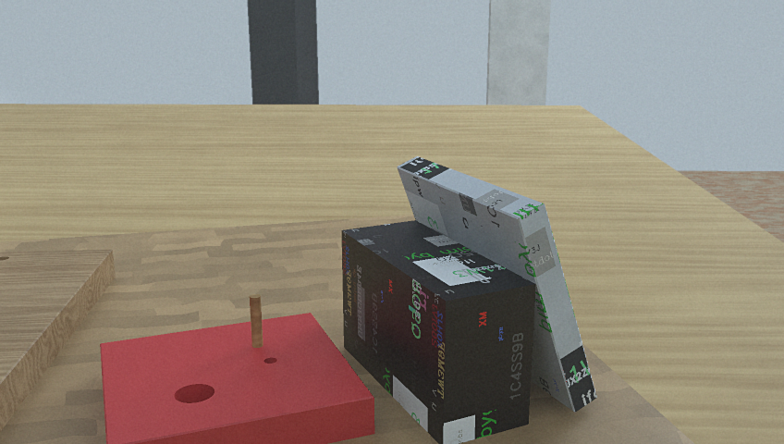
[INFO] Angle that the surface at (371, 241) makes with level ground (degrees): 0°
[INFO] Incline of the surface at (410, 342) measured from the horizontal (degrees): 90°
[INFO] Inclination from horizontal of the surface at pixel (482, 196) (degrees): 22°
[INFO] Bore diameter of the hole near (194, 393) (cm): 1.3 centimeters
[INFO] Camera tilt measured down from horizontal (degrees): 16°
